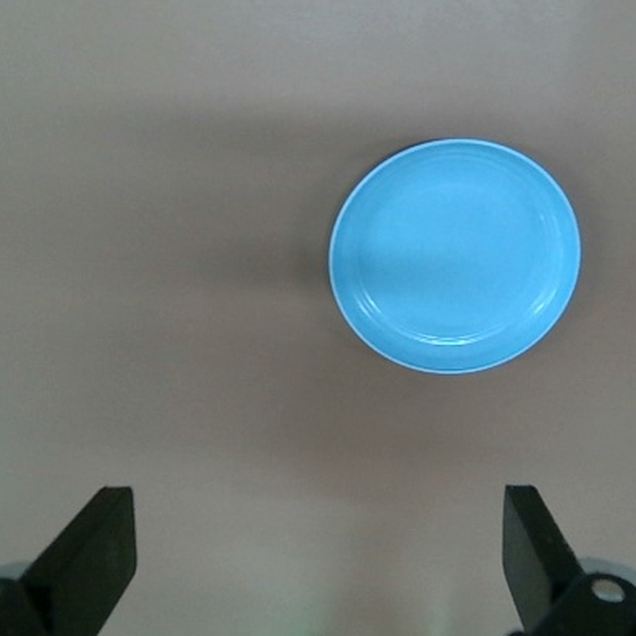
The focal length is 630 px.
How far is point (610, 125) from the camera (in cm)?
48.1
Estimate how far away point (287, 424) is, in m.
0.575
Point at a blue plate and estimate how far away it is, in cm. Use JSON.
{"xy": [455, 240], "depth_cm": 50.8}
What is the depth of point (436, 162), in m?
0.485
